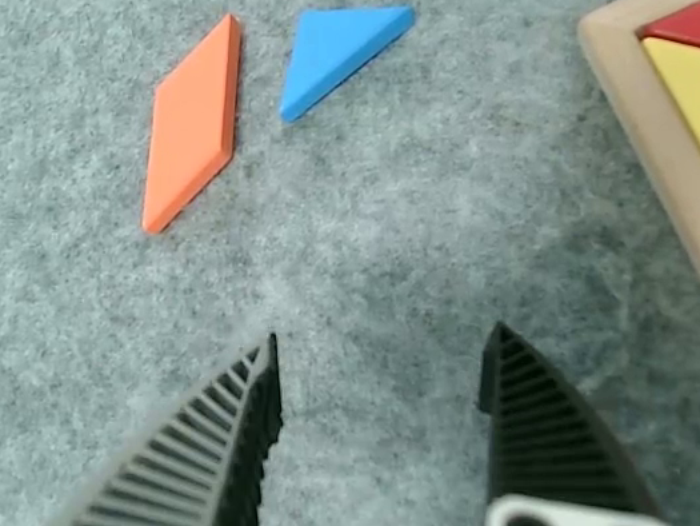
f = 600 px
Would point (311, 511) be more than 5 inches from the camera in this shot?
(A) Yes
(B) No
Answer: A
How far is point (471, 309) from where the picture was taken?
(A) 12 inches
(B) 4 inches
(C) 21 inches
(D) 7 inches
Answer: D
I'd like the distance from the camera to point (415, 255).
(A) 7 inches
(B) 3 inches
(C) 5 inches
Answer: A
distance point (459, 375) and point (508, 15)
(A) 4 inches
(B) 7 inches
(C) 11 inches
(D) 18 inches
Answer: A
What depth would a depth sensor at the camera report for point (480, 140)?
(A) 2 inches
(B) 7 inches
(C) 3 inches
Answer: B
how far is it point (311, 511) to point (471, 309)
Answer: 3 inches.
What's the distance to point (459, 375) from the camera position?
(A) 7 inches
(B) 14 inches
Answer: A
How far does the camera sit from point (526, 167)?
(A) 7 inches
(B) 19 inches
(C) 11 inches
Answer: A
